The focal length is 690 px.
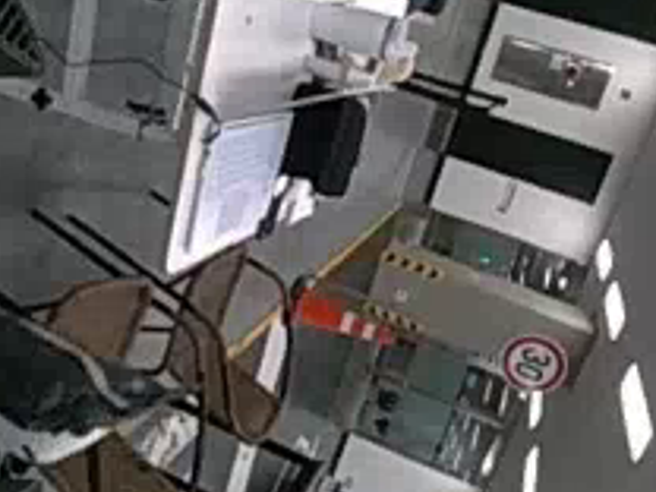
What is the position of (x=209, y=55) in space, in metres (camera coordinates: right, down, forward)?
(-0.184, -0.295, 1.062)

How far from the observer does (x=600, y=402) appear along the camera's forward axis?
6.42 meters

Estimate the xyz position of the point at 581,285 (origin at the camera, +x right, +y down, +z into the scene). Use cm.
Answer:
(343.4, 54.2, 939.9)

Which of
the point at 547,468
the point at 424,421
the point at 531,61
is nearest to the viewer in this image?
the point at 547,468

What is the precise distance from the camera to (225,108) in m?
1.18

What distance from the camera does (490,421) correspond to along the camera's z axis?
32.953 ft

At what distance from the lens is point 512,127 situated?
928.5 centimetres

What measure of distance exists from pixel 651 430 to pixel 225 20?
481.9cm

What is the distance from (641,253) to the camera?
7.19 meters

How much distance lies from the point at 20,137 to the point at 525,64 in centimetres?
835.7

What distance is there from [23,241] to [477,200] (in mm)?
8238

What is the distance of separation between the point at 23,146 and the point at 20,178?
0.285 feet

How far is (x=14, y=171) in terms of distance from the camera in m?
1.76

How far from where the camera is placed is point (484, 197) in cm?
953.2

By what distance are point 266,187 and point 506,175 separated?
837.2 centimetres

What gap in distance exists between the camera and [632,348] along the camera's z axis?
6.16 metres

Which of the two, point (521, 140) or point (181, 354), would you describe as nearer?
point (181, 354)

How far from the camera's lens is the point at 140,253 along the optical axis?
2.55 meters

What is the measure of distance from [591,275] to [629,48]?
9.599ft

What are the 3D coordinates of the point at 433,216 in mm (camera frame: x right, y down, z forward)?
(1482, -418, 9791)

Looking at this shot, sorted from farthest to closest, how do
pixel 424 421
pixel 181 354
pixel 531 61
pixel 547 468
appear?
pixel 424 421
pixel 531 61
pixel 547 468
pixel 181 354

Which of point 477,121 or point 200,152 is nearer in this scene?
point 200,152

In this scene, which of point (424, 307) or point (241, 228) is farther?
point (424, 307)
